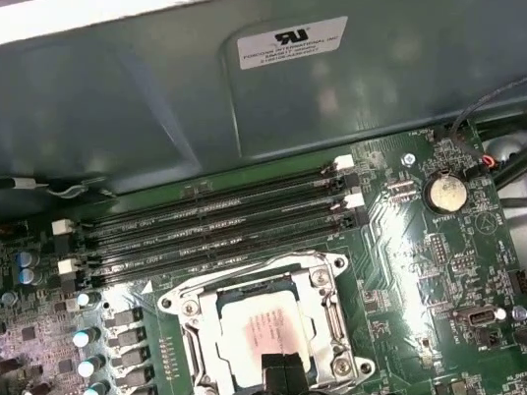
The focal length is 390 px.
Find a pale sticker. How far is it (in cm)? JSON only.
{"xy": [277, 45], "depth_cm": 10.9}
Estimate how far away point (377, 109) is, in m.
0.180
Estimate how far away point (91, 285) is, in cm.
19.9
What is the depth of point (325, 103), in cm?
15.9
